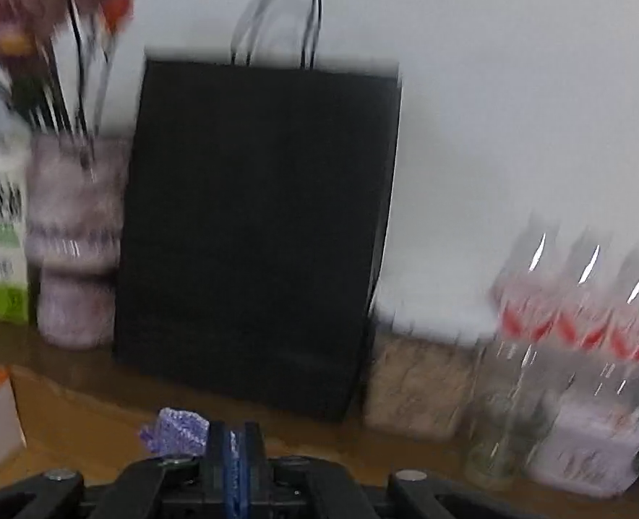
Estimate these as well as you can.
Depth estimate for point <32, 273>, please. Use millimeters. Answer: Roughly 596mm.
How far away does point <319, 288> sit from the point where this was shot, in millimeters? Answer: Roughly 482mm.
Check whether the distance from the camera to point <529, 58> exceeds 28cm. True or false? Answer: True.
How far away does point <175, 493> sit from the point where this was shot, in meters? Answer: Roughly 0.086m.
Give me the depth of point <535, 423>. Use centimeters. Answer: Roughly 45.3cm.
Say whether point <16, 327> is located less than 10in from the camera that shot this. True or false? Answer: False.
